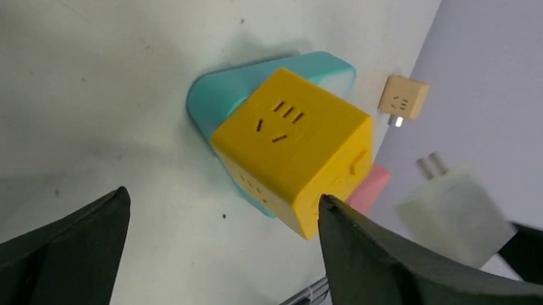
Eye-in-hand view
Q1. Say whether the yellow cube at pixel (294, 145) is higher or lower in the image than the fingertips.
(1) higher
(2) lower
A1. 1

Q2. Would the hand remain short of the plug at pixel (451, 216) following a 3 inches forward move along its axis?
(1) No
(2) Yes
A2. 1

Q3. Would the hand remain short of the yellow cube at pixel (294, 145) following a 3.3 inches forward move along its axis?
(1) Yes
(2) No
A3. 2

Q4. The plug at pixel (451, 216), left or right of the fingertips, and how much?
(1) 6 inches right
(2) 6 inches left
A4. 1

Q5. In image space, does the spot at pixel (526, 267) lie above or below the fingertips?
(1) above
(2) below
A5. 2

